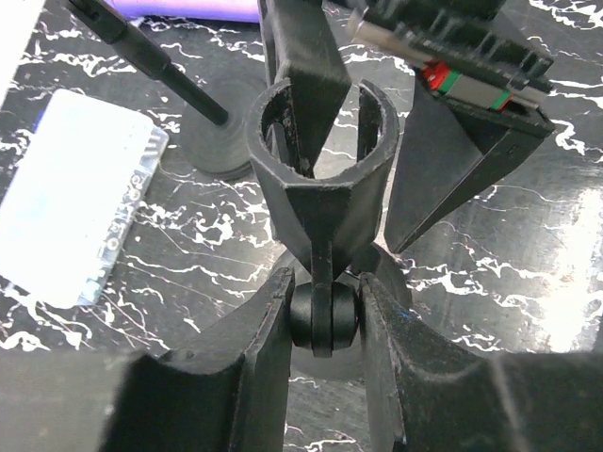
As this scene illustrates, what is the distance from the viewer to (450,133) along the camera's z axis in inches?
6.56

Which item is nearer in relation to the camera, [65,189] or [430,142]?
[430,142]

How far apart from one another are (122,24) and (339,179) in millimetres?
245

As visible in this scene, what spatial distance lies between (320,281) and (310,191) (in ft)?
0.11

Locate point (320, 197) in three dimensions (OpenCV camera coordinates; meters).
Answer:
(0.005, -0.007, 0.099)

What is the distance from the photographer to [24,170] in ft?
1.48

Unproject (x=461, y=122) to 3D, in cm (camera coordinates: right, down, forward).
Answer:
(6.5, -4.2, 16.2)

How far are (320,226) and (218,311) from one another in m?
0.30

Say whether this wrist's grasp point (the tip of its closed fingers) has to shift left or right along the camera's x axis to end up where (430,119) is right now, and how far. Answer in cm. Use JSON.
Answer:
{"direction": "right", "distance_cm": 4.9}

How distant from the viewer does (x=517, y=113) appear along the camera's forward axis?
0.14 m

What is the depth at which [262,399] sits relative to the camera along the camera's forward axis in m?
0.08

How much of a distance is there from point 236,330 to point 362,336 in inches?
2.02

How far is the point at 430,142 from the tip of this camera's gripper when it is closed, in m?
0.08

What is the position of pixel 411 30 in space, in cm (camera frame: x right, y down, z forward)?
(3.1, -5.6, 11.4)

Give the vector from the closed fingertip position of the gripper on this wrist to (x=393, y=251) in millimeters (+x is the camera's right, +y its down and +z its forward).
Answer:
(35, -7, 45)

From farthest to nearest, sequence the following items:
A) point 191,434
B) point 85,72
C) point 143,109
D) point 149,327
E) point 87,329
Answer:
1. point 85,72
2. point 143,109
3. point 87,329
4. point 149,327
5. point 191,434

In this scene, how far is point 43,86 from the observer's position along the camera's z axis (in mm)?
536

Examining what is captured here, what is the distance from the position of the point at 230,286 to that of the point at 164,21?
325 millimetres

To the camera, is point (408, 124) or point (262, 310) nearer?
point (262, 310)

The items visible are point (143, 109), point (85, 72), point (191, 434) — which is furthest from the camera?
point (85, 72)

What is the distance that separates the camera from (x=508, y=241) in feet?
1.00

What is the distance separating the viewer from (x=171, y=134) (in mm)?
445

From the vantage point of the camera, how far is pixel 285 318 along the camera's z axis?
114 mm

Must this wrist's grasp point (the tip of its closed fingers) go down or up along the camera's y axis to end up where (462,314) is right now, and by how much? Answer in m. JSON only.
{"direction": "down", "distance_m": 0.050}

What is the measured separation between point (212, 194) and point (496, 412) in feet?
1.29

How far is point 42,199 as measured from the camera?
46.2 cm

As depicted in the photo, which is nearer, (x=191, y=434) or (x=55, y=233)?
(x=191, y=434)
